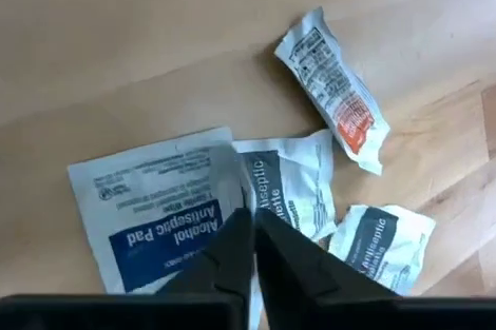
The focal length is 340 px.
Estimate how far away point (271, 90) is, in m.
0.12
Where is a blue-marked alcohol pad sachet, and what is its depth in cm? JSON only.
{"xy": [157, 192], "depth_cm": 10.2}
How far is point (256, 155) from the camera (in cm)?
11.5
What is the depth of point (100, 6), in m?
0.09
